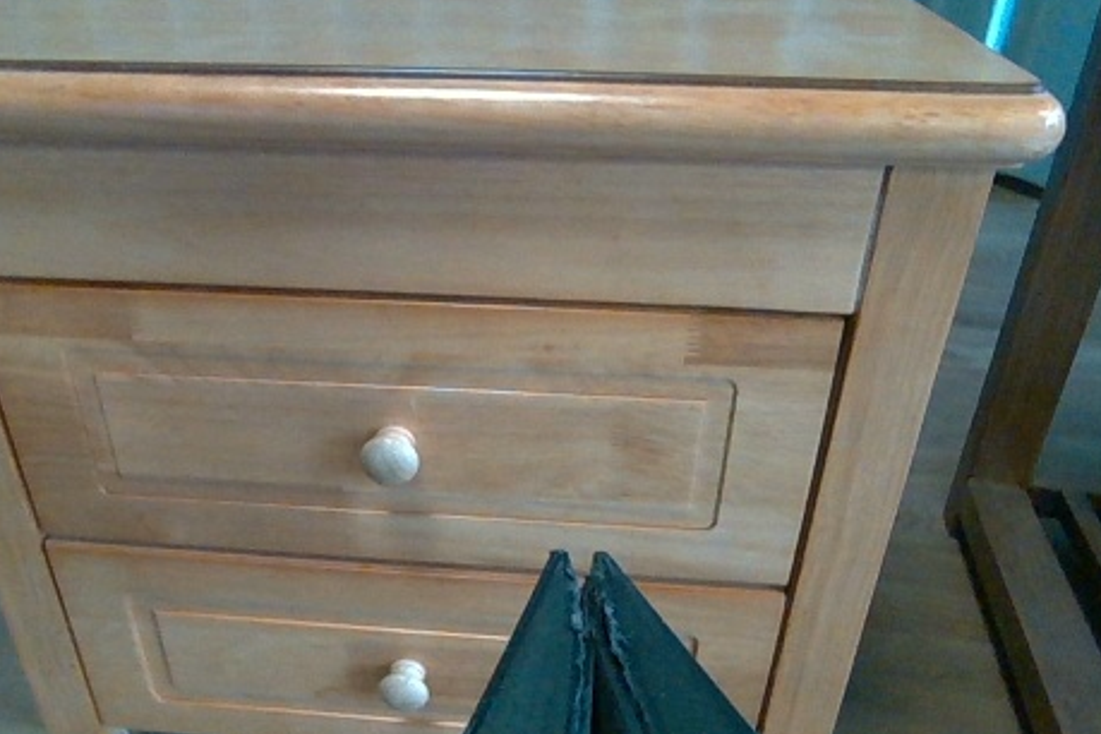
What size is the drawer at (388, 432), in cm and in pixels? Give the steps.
Physical size: about 36.7 cm
Opposite edges: (5, 416), (817, 451)
Apparent size = sqrt((817 - 5)^2 + (451 - 416)^2) = 813 px
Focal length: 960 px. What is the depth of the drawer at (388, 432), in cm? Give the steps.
Depth = focal length * physical size / apparent size = 960 * 36.7 / 813 = 43.3 cm
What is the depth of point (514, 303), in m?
0.386
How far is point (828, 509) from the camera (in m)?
0.421
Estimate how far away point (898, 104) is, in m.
0.320
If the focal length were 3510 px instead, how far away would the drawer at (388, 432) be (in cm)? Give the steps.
Depth = focal length * physical size / apparent size = 3510 * 36.7 / 813 = 158.4 cm
